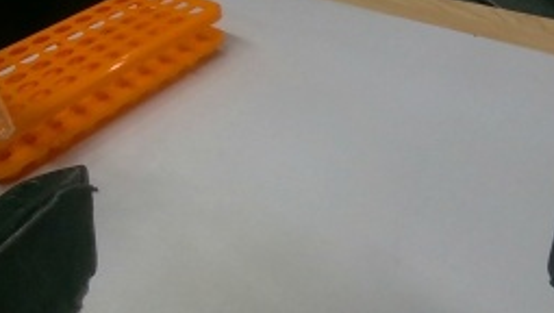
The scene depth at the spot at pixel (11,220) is 67 millimetres.
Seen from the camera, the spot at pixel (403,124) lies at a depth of 344 millimetres.
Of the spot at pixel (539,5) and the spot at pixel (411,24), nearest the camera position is the spot at pixel (411,24).
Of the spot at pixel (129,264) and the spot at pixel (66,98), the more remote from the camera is the spot at pixel (66,98).
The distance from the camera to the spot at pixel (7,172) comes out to 341 millimetres.
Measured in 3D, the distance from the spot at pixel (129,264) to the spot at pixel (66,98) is 143 millimetres.
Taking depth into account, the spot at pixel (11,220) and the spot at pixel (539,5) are 1955 millimetres apart.
